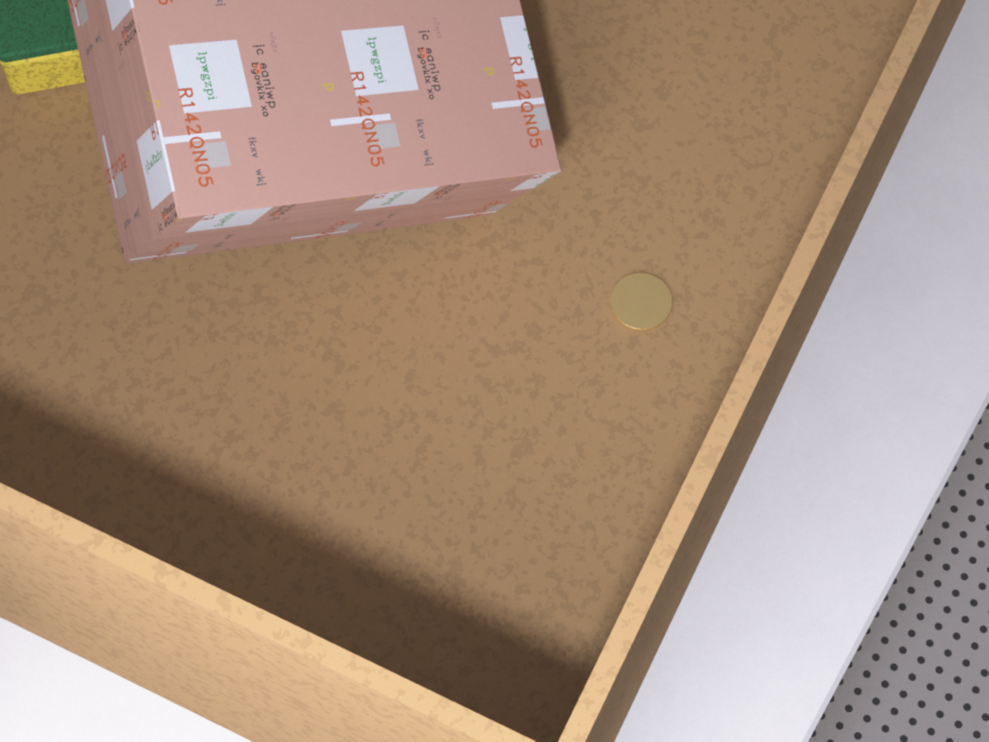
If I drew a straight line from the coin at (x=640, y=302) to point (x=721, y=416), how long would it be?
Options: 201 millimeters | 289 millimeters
201 millimeters
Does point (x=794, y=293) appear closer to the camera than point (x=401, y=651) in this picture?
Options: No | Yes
Yes
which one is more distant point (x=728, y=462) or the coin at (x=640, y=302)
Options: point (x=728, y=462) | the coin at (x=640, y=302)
the coin at (x=640, y=302)
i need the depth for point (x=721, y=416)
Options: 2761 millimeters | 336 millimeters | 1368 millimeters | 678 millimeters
678 millimeters
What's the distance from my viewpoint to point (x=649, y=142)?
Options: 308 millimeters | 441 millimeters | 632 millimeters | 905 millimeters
905 millimeters
